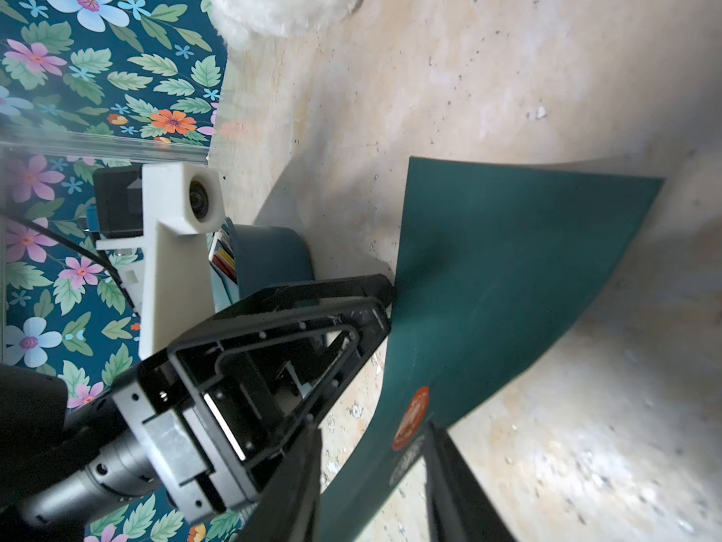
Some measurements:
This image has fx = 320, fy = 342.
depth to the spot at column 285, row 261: 25.7 centimeters
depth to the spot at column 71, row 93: 57.3 centimeters
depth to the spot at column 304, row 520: 7.1 centimeters
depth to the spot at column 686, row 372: 8.4 centimeters
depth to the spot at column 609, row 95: 9.2 centimeters
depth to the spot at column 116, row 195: 12.7 centimeters
